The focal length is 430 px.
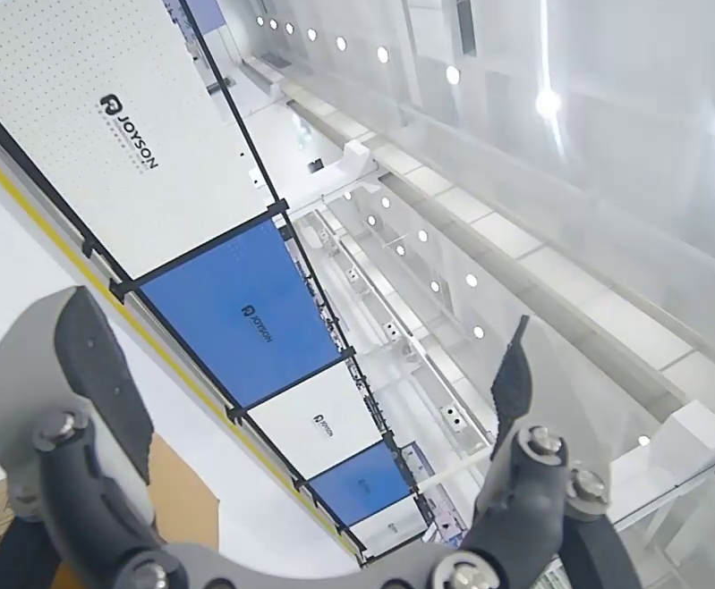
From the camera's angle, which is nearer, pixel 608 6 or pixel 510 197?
pixel 608 6

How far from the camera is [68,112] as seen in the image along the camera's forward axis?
1.892 metres

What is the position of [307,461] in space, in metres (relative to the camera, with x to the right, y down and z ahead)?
(-0.496, 1.695, 4.265)

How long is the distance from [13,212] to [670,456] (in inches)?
375.30

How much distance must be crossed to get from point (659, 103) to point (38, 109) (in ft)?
30.731

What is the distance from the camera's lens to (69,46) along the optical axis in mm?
1758

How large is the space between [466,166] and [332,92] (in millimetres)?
6578

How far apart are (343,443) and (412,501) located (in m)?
2.031

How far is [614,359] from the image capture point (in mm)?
9322

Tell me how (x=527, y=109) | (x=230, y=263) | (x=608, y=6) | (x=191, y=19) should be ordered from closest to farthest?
1. (x=191, y=19)
2. (x=230, y=263)
3. (x=608, y=6)
4. (x=527, y=109)

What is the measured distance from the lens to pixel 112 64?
186.5 centimetres

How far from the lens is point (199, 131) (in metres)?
2.183

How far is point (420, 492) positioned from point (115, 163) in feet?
17.115

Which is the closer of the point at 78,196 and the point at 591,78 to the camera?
the point at 78,196

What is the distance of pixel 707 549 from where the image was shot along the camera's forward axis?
9109mm

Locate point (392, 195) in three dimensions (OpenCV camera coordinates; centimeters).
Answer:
(117.9, -335.7, 1474.4)

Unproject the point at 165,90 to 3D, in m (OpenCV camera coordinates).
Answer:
(-0.949, -1.017, 2.017)

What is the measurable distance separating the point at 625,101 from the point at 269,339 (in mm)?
8554

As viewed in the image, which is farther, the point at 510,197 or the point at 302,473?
the point at 510,197

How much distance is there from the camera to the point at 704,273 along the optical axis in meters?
8.406

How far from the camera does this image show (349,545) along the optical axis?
5487 mm

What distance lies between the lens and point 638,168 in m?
8.739

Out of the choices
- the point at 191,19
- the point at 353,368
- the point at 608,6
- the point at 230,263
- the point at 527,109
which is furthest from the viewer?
the point at 527,109
